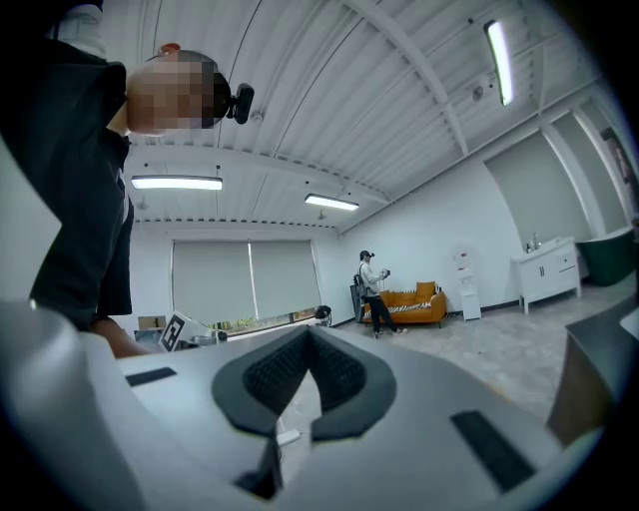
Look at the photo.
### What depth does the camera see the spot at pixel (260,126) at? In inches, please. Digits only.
53.6

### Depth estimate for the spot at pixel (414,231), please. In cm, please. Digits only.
297.3

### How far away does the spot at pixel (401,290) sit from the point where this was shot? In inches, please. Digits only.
128.0

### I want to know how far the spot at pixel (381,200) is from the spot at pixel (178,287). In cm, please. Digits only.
492.7

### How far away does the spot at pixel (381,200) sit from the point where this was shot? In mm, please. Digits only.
3173

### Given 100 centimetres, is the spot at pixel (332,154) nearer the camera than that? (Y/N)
N

